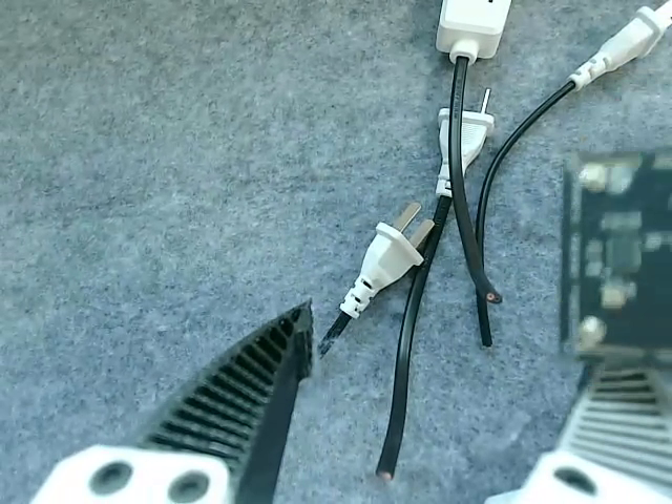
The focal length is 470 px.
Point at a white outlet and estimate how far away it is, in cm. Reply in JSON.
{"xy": [473, 21], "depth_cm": 24.4}
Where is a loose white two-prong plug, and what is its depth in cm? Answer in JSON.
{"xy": [391, 255], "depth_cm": 21.6}
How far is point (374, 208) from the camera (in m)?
0.238
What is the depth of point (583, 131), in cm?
23.7
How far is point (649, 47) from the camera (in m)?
0.242
